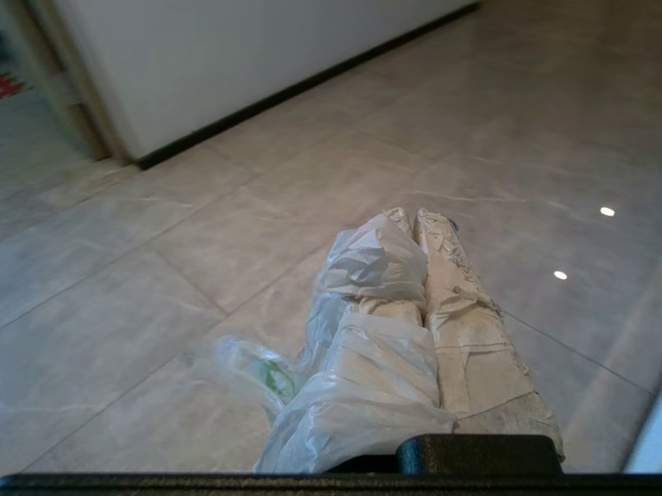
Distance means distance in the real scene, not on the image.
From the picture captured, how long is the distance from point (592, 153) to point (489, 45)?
3.298 feet

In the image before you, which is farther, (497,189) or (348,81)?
(348,81)

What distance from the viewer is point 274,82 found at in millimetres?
1788

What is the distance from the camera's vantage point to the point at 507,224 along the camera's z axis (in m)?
1.17

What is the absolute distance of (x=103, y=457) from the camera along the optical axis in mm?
851

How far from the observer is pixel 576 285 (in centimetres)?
99.3

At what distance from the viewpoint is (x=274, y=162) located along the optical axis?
1529 mm

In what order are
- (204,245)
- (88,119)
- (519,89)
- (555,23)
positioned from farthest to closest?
(555,23) > (519,89) > (88,119) > (204,245)

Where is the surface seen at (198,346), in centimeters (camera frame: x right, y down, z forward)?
(-28.9, 21.7, 100.7)

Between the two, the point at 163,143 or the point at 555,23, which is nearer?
the point at 163,143

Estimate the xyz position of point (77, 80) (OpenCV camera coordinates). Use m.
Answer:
(-0.766, -0.511, 1.426)

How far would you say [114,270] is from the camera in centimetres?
122.7

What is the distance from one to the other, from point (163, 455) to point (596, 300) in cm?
94.8

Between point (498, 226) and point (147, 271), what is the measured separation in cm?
94.1

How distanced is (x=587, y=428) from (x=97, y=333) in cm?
105.3

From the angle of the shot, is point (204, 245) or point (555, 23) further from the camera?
point (555, 23)

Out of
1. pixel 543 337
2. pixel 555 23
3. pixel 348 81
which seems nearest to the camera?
pixel 543 337

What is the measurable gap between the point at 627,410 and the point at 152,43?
1.57 m

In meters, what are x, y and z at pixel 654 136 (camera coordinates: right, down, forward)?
(1.089, -0.379, 1.399)

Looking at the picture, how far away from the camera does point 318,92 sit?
6.216ft

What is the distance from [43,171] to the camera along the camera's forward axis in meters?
1.64

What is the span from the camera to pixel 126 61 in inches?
55.01

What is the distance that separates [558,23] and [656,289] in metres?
1.88
